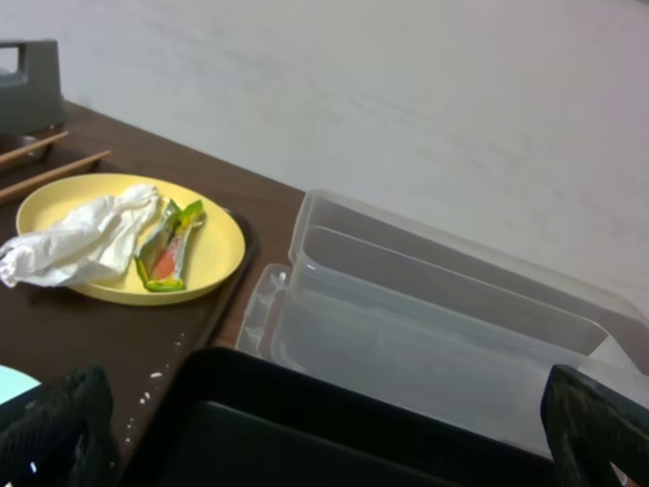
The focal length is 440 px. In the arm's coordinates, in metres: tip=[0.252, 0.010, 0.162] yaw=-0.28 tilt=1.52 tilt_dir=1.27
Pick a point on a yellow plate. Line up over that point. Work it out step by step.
Yellow plate: pixel (218, 244)
Going straight down, the gripper lands: below the picture
Gap right in the picture ≈ -0.059 m
Gap up in the picture ≈ 0.303 m
Picture right, in the arm's axes = (cos(yaw), sin(yaw)) = (cos(-0.28), sin(-0.28)) = (0.961, -0.276)
Picture up, in the arm's axes = (-sin(yaw), cos(yaw)) = (0.276, 0.961)
Move = gap right × picture right + gap up × picture up = -0.059 × (0.961, -0.276) + 0.303 × (0.276, 0.961) = (0.027, 0.307) m
New position = tip + move = (0.252, 0.010) + (0.027, 0.307) = (0.279, 0.317) m
Distance to move = √(0.027² + 0.307²) = 0.308 m
Lined up to begin with (within 0.02 m)? 0.308 ≥ 0.02, so no
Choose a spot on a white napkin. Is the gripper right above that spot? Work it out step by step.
White napkin: pixel (73, 242)
Going straight down, the gripper lands: below the picture
Gap right in the picture ≈ -0.152 m
Gap up in the picture ≈ 0.213 m
Picture right, in the arm's axes = (cos(yaw), sin(yaw)) = (cos(-0.28), sin(-0.28)) = (0.961, -0.276)
Picture up, in the arm's axes = (-sin(yaw), cos(yaw)) = (0.276, 0.961)
Move = gap right × picture right + gap up × picture up = -0.152 × (0.961, -0.276) + 0.213 × (0.276, 0.961) = (-0.087, 0.247) m
New position = tip + move = (0.252, 0.010) + (-0.087, 0.247) = (0.165, 0.257) m
Distance to move = √((-0.087)² + 0.247²) = 0.262 m
Lined up (within 0.02 m)? 0.262 ≥ 0.02, so no
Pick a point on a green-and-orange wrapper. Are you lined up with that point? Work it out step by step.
Green-and-orange wrapper: pixel (169, 244)
Going straight down, the gripper lands: below the picture
Gap right in the picture ≈ -0.098 m
Gap up in the picture ≈ 0.275 m
Picture right, in the arm's axes = (cos(yaw), sin(yaw)) = (cos(-0.28), sin(-0.28)) = (0.961, -0.276)
Picture up, in the arm's axes = (-sin(yaw), cos(yaw)) = (0.276, 0.961)
Move = gap right × picture right + gap up × picture up = -0.098 × (0.961, -0.276) + 0.275 × (0.276, 0.961) = (-0.018, 0.291) m
New position = tip + move = (0.252, 0.010) + (-0.018, 0.291) = (0.234, 0.301) m
Distance to move = √((-0.018)² + 0.291²) = 0.292 m
Lined up (within 0.02 m)? 0.292 ≥ 0.02, so no
